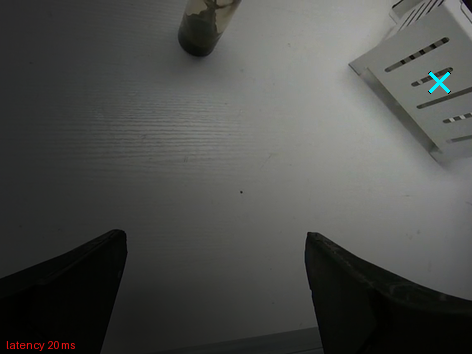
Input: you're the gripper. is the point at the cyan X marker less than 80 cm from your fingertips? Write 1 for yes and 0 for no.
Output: 1
